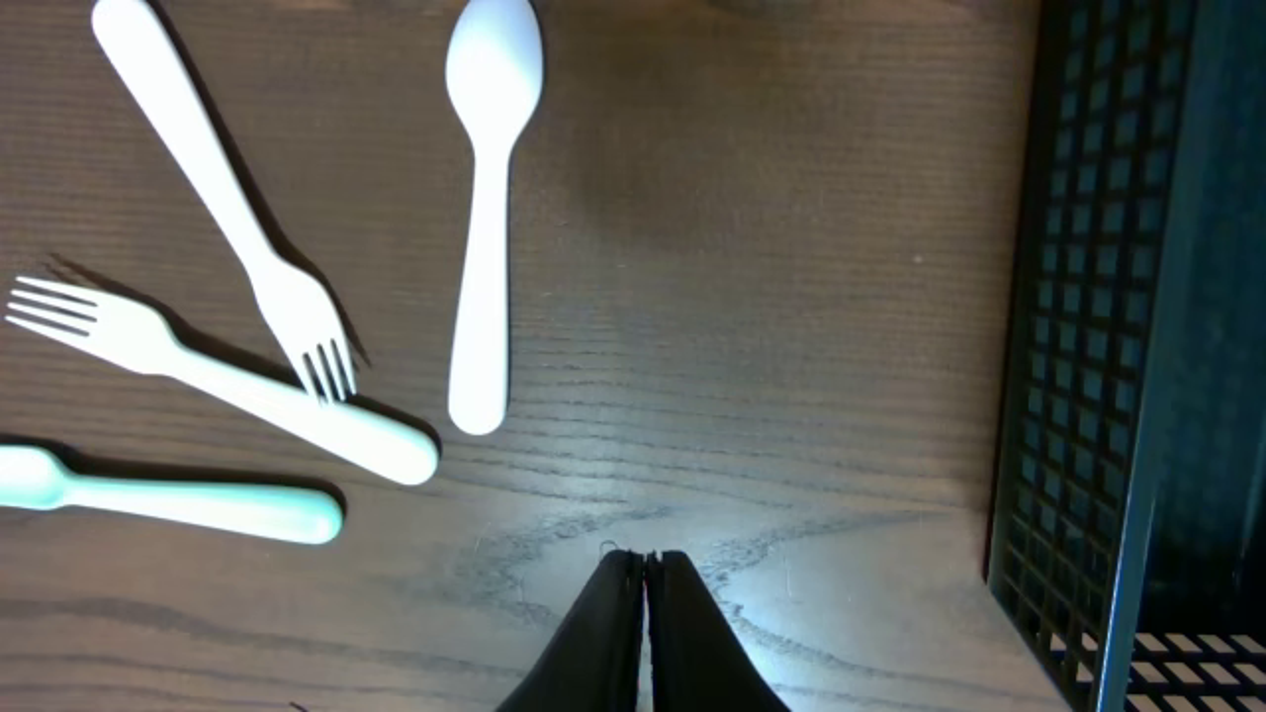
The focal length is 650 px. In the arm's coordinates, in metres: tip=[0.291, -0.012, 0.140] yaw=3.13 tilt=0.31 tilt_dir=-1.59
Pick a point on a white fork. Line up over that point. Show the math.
White fork: at (297, 305)
Where the gripper would land: (633, 388)
Gap right in the image ~ -0.124 m
Gap up in the image ~ 0.032 m
Image right, in the arm's axes = (cos(yaw), sin(yaw)) = (cos(3.13), sin(3.13)) = (-1.000, 0.012)
Image up, in the arm's axes = (-sin(yaw), cos(yaw)) = (-0.012, -1.000)
Move = gap right * image right + gap up * image up = -0.124 * (-1.000, 0.012) + 0.032 * (-0.012, -1.000) = (0.124, -0.033) m
Goal = tip + move = (0.291, -0.012) + (0.124, -0.033) = (0.415, -0.045) m
Distance to move = sqrt(0.124**2 + (-0.033)**2) = 0.128 m
Lined up to begin with (within 0.02 m)? 0.128 >= 0.02, so no
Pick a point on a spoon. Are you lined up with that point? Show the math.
Spoon: at (262, 511)
Where the gripper would land: (633, 388)
Gap right in the image ~ -0.145 m
Gap up in the image ~ -0.050 m
Image right, in the arm's axes = (cos(yaw), sin(yaw)) = (cos(3.13), sin(3.13)) = (-1.000, 0.012)
Image up, in the arm's axes = (-sin(yaw), cos(yaw)) = (-0.012, -1.000)
Move = gap right * image right + gap up * image up = -0.145 * (-1.000, 0.012) + (-0.050) * (-0.012, -1.000) = (0.146, 0.048) m
Goal = tip + move = (0.291, -0.012) + (0.146, 0.048) = (0.437, 0.036) m
Distance to move = sqrt(0.146**2 + 0.048**2) = 0.154 m
Lined up (within 0.02 m)? 0.154 >= 0.02, so no
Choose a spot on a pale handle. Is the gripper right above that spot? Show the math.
Pale handle: at (481, 335)
Where the gripper would land: (633, 388)
Gap right in the image ~ -0.057 m
Gap up in the image ~ 0.020 m
Image right, in the arm's axes = (cos(yaw), sin(yaw)) = (cos(3.13), sin(3.13)) = (-1.000, 0.012)
Image up, in the arm's axes = (-sin(yaw), cos(yaw)) = (-0.012, -1.000)
Move = gap right * image right + gap up * image up = -0.057 * (-1.000, 0.012) + 0.020 * (-0.012, -1.000) = (0.057, -0.021) m
Goal = tip + move = (0.291, -0.012) + (0.057, -0.021) = (0.348, -0.033) m
Distance to move = sqrt(0.057**2 + (-0.021)**2) = 0.061 m
Lined up (within 0.02 m)? 0.061 >= 0.02, so no
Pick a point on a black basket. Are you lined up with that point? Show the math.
Black basket: at (1128, 550)
Where the gripper would land: (633, 388)
Gap right in the image ~ 0.125 m
Gap up in the image ~ -0.024 m
Image right, in the arm's axes = (cos(yaw), sin(yaw)) = (cos(3.13), sin(3.13)) = (-1.000, 0.012)
Image up, in the arm's axes = (-sin(yaw), cos(yaw)) = (-0.012, -1.000)
Move = gap right * image right + gap up * image up = 0.125 * (-1.000, 0.012) + (-0.024) * (-0.012, -1.000) = (-0.125, 0.026) m
Goal = tip + move = (0.291, -0.012) + (-0.125, 0.026) = (0.166, 0.014) m
Distance to move = sqrt((-0.125)**2 + 0.026**2) = 0.128 m
Lined up (within 0.02 m)? 0.128 >= 0.02, so no
